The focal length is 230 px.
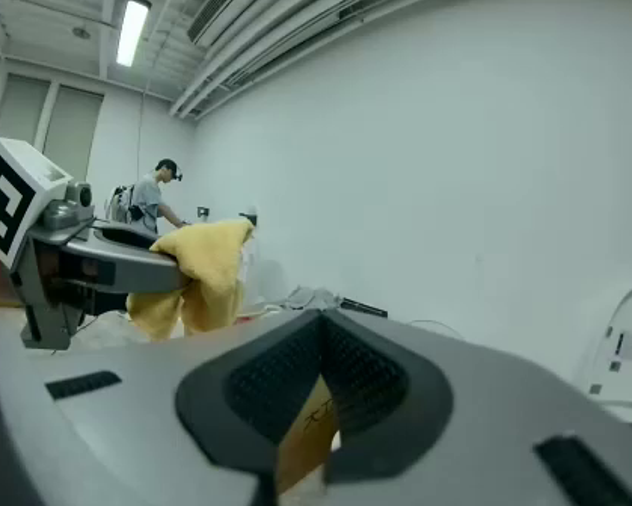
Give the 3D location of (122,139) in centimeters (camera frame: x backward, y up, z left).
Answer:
(-234.8, 141.5, 272.6)

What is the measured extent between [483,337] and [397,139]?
1.021m

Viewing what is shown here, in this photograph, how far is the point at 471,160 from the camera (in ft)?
2.695

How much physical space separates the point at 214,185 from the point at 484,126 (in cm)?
261.1

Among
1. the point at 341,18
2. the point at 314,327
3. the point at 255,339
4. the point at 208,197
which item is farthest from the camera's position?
the point at 208,197

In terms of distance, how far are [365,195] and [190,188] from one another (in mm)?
2933

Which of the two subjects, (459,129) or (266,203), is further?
(266,203)

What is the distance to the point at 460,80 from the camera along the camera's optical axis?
772 mm

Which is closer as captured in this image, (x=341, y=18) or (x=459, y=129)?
(x=459, y=129)

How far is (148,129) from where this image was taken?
100.74 inches

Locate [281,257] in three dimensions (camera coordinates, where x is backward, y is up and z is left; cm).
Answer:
(-168.9, -3.7, 25.4)

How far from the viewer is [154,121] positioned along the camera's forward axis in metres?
2.587

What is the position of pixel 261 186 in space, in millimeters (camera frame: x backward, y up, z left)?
(-1833, 548, 463)

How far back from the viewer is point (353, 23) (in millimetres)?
1026

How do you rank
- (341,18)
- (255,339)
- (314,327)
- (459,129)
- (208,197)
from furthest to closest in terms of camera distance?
(208,197) → (341,18) → (459,129) → (314,327) → (255,339)

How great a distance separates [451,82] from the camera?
0.803 meters

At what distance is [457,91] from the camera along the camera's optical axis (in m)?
0.795

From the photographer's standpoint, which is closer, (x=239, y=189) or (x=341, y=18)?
(x=341, y=18)

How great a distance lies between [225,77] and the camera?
1.780 metres

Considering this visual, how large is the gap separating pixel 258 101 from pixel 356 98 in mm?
1198

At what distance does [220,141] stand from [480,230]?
2728 mm

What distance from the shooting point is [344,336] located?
96 mm

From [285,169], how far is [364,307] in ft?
3.649
